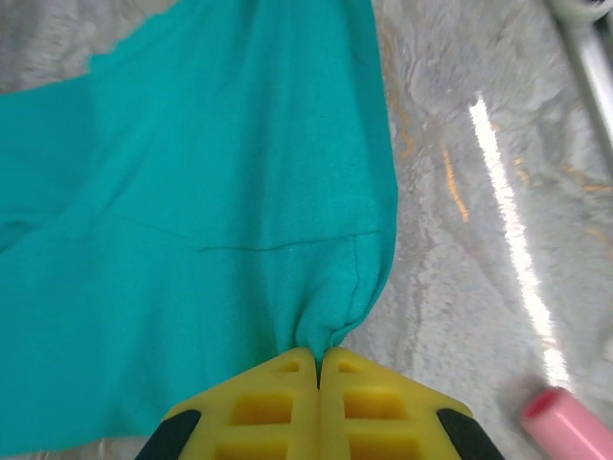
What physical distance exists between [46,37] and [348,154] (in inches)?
8.44

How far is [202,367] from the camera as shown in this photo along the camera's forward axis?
0.545 feet

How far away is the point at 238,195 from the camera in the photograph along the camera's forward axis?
17.6 cm

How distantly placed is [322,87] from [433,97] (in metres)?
0.057

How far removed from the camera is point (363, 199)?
0.158 meters

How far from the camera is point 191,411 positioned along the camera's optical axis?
63mm

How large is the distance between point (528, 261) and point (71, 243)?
0.720 feet

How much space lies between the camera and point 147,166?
0.623ft

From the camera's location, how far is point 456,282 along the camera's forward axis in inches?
6.59

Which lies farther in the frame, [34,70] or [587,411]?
[34,70]

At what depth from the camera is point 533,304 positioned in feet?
0.526

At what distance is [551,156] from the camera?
169 millimetres

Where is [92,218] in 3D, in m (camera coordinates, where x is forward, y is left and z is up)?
(0.191, 0.112, 0.006)

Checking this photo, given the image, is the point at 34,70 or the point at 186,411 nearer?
the point at 186,411

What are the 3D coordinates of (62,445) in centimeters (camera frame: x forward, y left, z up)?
(17.7, 11.8, -10.2)

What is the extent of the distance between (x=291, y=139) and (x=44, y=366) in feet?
0.533

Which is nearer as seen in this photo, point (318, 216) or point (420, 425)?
point (420, 425)

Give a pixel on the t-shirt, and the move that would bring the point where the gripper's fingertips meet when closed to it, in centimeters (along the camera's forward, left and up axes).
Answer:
[192,193], offset (8.9, 5.9, 5.3)
